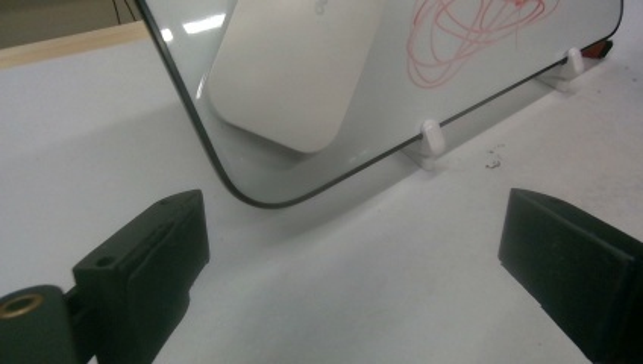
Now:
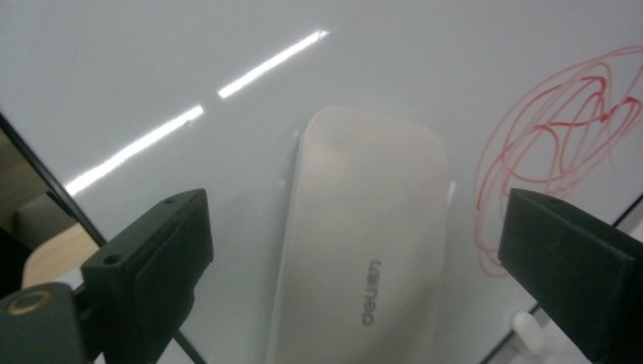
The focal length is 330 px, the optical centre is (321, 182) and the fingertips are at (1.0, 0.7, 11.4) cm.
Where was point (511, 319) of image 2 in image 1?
[422, 123]
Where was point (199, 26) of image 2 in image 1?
out of view
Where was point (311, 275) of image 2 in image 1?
out of view
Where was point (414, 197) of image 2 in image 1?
out of view
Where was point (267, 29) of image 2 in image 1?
out of view
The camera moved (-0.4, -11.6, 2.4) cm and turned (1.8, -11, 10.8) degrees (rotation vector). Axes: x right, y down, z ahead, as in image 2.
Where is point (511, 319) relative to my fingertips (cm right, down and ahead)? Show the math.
In image 1: (422, 123)
Lens distortion: small
Corrected for the turn = (422, 123) rotated by (-1.8, 11, -10.8) degrees = (482, 104)
Disparity in y = 104 - 319 = -215 px
Pixels from centre = 104 - 182 = -78 px
Depth = (focal length * move down - pixels from centre * move ahead) / disparity = (330 * (-11.6) - (-78) * 2.4) / (-215) = (-3828 - (-187.2)) / (-215) = -3640.8 / (-215) = 16.9 cm
Right of the camera = (x - centre x) * depth / focal length = (511 - 321) * 16.9 / 330 = 9.7 cm
Down from the camera = (y - centre y) * depth / focal length = (319 - 182) * 16.9 / 330 = 7.0 cm
Offset = (right, down, depth) - fingertips = (9.7, 7.0, 16.9) - (1.0, 0.7, 11.4) = (8.7, 6.3, 5.5) cm
Between the fingers? no
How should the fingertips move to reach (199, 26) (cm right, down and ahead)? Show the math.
In image 1: out of view, so can't triangulate
Depth by eye ~ 13.1 cm
Right of the camera = (x - centre x) * depth / focal length = (199 - 321) * 13.1 / 330 = -4.8 cm
Down from the camera = (y - centre y) * depth / focal length = (26 - 182) * 13.1 / 330 = -6.2 cm
Offset = (right, down, depth) - fingertips = (-4.8, -6.2, 13.1) - (1.0, 0.7, 11.4) = (-5.8, -6.9, 1.7) cm
Between the fingers? no
